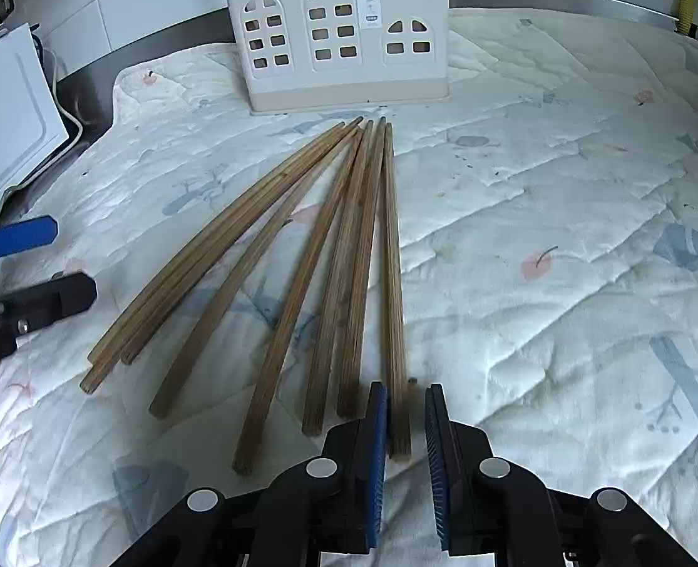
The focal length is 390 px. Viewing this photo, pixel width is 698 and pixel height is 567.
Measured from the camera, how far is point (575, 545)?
54 millimetres

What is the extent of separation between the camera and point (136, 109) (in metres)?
0.46

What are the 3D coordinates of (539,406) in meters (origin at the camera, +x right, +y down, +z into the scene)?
(0.064, 0.042, 0.114)

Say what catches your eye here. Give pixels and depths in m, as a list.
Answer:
- sticks [339, 261]: 0.173 m
- holder [339, 41]: 0.276 m
- quilt [590, 280]: 0.146 m

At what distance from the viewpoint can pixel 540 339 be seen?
132 millimetres

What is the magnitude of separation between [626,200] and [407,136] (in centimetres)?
15.6

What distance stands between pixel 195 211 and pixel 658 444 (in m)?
0.27

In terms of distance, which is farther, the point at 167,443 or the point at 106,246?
the point at 106,246

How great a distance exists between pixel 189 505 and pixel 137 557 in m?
0.02

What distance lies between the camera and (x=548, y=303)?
14.2 centimetres

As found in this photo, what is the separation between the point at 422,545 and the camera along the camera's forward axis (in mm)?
92

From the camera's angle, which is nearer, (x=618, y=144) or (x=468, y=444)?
(x=468, y=444)

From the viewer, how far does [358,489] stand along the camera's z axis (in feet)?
0.24

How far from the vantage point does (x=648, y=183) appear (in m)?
0.19

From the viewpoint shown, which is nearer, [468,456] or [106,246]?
[468,456]

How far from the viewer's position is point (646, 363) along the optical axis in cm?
11.3

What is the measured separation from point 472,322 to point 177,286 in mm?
142

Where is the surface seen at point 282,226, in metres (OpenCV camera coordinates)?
(-0.036, -0.030, 0.204)
